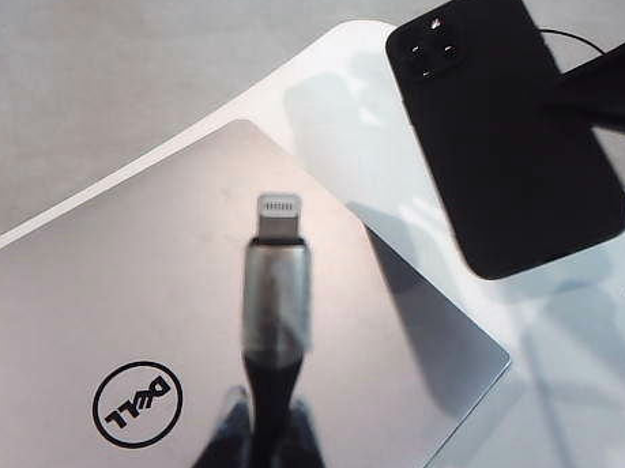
I'm about to grab the sticker. How wide is it?
~0.040 meters
